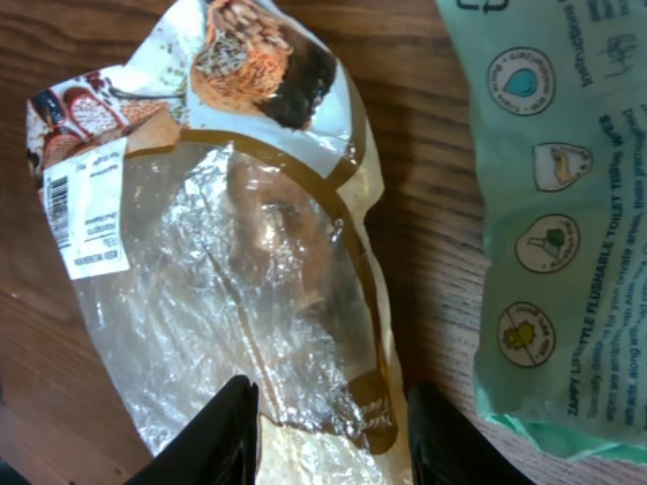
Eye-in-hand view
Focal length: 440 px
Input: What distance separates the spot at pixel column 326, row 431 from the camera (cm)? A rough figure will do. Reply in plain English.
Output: I'd say 12 centimetres.
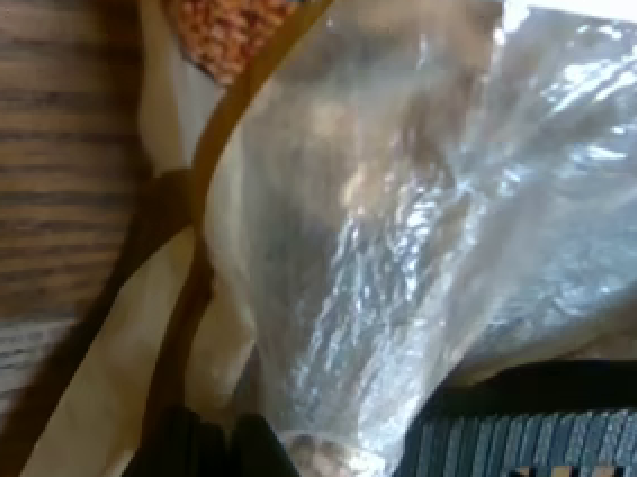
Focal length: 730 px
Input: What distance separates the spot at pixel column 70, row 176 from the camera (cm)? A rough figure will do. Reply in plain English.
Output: I'd say 9 centimetres.
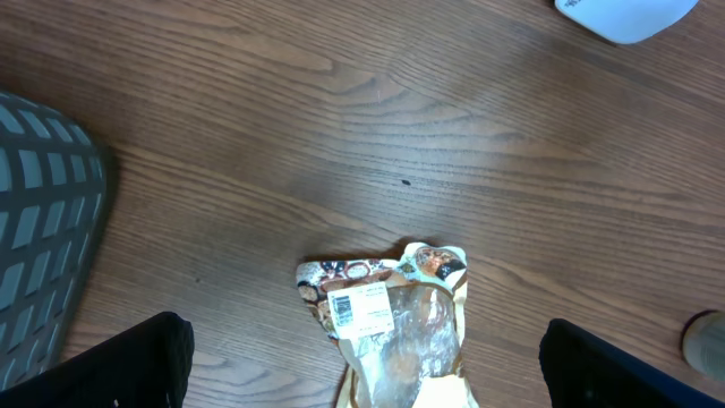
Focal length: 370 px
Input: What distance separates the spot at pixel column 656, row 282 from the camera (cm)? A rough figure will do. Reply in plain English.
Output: I'd say 37 centimetres.
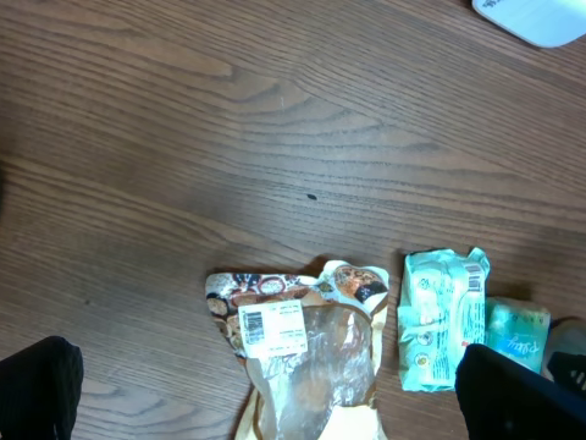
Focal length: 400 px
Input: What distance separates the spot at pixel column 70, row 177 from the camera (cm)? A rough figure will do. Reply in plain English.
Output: I'd say 30 centimetres.
